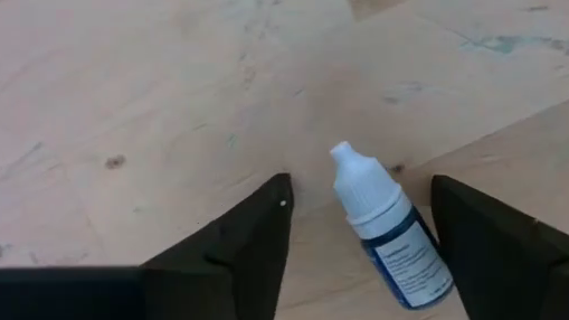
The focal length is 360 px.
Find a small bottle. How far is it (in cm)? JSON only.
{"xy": [385, 219], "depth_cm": 8.5}
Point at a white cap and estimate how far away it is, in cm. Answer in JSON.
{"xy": [370, 194], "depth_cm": 8.6}
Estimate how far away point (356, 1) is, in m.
0.089
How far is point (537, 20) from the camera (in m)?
0.091
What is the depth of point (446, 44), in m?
0.092
